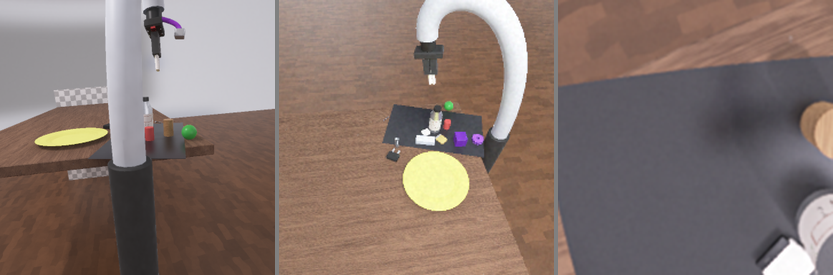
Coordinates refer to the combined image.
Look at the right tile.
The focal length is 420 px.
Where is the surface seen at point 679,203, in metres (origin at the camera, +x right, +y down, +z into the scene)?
(-0.013, 0.047, 0.304)

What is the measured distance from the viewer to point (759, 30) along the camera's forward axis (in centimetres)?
28.2

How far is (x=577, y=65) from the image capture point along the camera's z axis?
1.076 metres

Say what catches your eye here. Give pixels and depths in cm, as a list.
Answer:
- plug [785, 263]: 29.5 cm

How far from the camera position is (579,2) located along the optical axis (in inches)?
41.44

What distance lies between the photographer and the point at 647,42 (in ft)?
3.451

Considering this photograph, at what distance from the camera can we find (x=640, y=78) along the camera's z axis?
294 millimetres

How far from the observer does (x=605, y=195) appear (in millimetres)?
308

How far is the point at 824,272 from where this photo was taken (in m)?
0.209

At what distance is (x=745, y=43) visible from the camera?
0.933 ft
